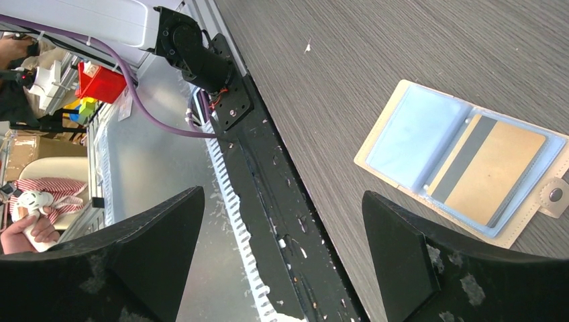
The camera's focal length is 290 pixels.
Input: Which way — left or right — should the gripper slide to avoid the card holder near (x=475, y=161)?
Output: Left.
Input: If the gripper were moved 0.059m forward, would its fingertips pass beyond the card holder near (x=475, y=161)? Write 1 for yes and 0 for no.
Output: 0
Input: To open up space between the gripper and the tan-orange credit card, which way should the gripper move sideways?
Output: Left.
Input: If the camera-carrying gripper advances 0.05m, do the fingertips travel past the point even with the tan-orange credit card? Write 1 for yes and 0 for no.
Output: 0
